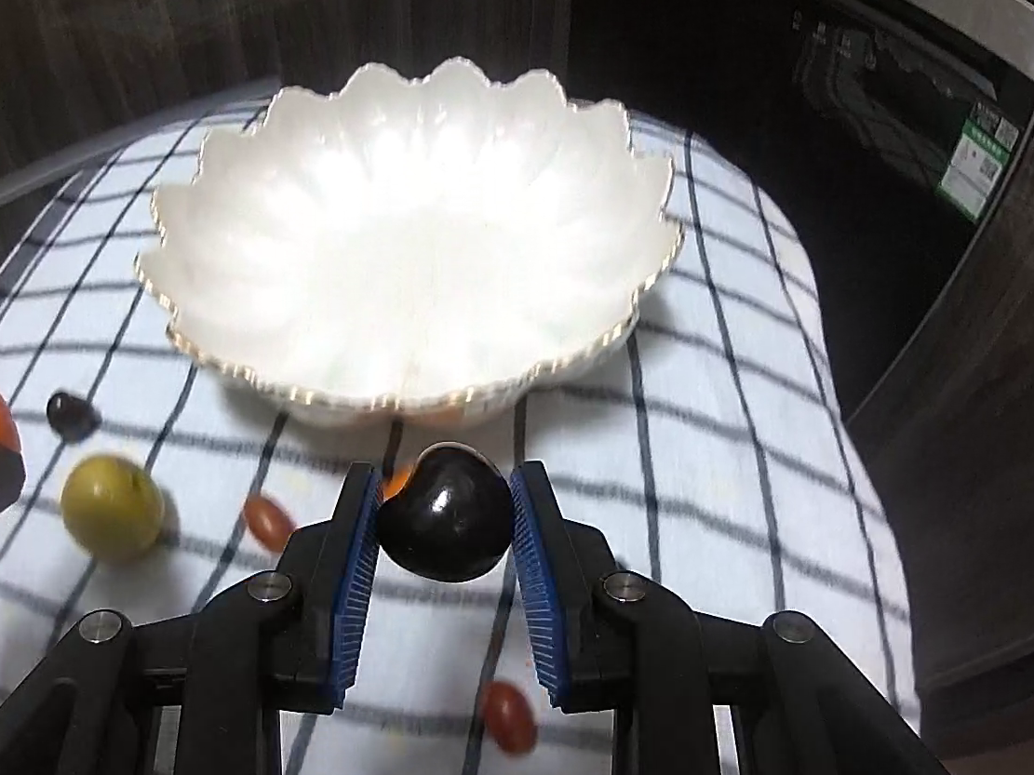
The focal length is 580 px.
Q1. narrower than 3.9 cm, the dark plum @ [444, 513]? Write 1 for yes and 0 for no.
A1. 1

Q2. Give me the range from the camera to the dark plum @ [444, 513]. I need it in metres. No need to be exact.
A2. 0.11 m

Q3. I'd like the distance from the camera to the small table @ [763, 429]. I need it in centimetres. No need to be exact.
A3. 24 cm

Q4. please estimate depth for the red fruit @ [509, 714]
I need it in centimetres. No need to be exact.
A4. 17 cm

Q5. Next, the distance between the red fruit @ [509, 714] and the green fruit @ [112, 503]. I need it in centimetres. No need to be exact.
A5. 17 cm

